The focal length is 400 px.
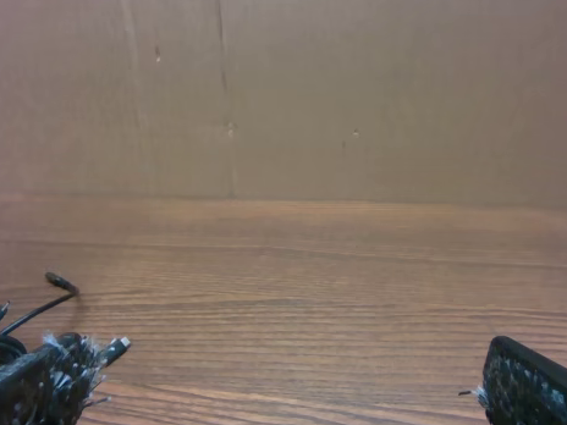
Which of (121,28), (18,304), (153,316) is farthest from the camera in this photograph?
(121,28)

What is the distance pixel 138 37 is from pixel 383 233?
44.6 centimetres

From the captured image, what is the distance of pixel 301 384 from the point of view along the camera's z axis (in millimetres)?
313

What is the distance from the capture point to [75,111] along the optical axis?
0.635 metres

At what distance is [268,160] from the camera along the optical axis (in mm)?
624

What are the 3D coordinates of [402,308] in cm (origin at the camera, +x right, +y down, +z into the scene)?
(11.8, 9.5, 39.1)

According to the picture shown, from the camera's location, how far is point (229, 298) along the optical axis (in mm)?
416

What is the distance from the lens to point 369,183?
0.616 metres

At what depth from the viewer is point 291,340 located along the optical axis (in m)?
0.357

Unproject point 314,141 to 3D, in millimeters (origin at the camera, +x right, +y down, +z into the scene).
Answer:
(48, -108, 600)

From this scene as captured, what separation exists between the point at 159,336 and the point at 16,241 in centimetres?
31.7

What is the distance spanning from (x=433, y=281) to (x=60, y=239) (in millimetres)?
483

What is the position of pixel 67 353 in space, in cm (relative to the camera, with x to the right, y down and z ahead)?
(-4.4, 2.9, 8.2)

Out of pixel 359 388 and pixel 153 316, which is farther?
pixel 153 316

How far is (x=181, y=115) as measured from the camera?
61.3 cm

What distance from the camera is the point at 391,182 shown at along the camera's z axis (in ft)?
2.000

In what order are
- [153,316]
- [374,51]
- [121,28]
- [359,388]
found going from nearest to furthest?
[359,388], [153,316], [374,51], [121,28]

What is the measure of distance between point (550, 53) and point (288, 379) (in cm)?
52.1

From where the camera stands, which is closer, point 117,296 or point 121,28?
point 117,296

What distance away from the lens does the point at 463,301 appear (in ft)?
1.302

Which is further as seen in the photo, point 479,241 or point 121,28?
point 121,28

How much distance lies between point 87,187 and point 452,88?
60.6 centimetres

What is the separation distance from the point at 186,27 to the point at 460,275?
1.596 ft
